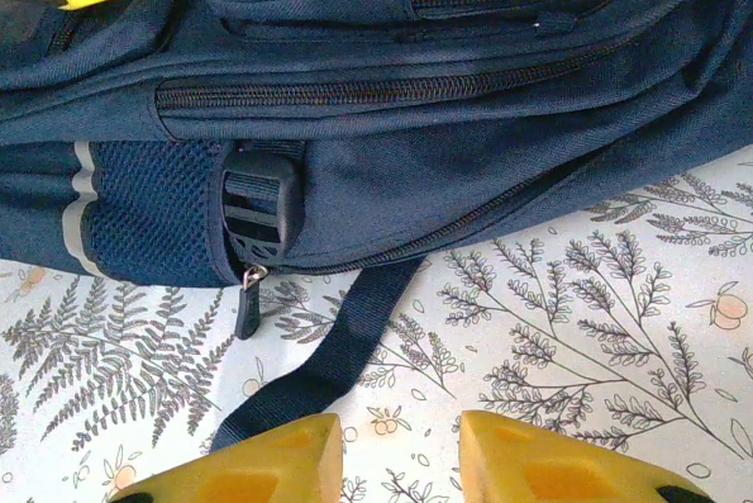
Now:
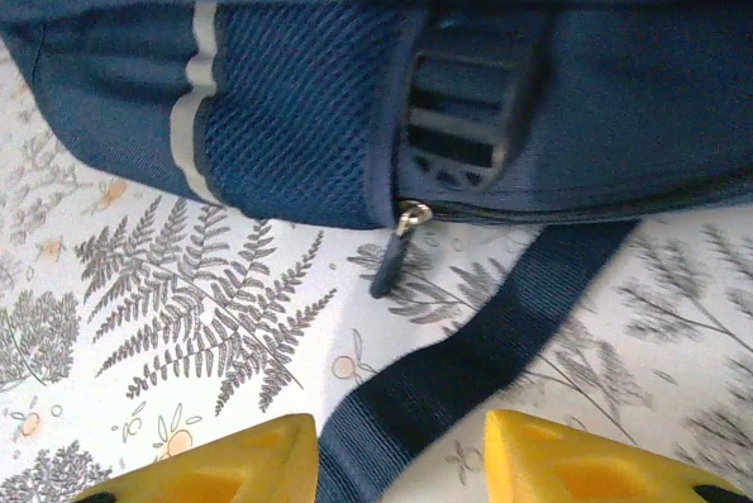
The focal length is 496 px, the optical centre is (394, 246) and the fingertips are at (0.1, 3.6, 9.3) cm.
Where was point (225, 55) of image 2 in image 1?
[101, 171]
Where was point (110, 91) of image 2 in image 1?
[12, 202]
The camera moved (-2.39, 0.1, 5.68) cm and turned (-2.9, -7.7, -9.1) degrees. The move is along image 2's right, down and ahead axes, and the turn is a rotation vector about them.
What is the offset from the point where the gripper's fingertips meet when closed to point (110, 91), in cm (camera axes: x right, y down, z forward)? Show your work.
In image 1: (12, 202)
Lens distortion: small
Corrected for the turn = (12, 202) rotated by (2.9, 7.7, 9.1) degrees = (118, 131)
Disparity in y = 131 - 91 = 40 px
Pixels from centre = 131 - 246 = -115 px
Depth = (focal length * move down - pixels from centre * move ahead) / disparity = (496 * 0.1 - (-115) * 5.68) / 40 = (49.6 - (-653.2)) / 40 = 702.8 / 40 = 17.6 cm
Right of the camera ≈ -10.2 cm
Down from the camera ≈ -5.6 cm
From the fingertips = (right, down, depth) - fingertips = (-10.2, -5.6, 17.6) - (0.1, 3.6, 9.3) = (-10.3, -9.2, 8.3) cm
Would the fingertips close on that exact spot? no
